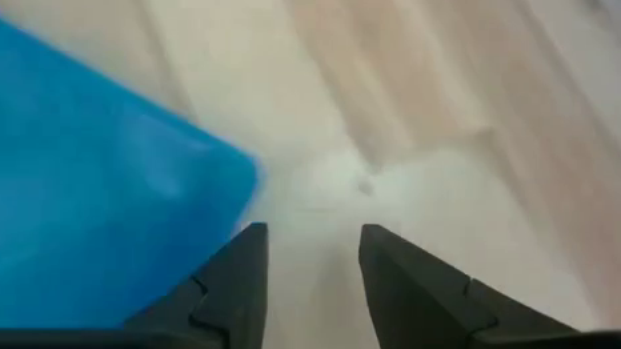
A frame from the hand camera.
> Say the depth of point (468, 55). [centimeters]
About 15.0 cm
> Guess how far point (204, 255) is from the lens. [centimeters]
About 12.3 cm
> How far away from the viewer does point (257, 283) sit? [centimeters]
About 8.3 cm
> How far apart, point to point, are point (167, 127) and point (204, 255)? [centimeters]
About 4.1 cm
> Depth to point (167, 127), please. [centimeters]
About 13.1 cm
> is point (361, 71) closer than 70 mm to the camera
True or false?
False
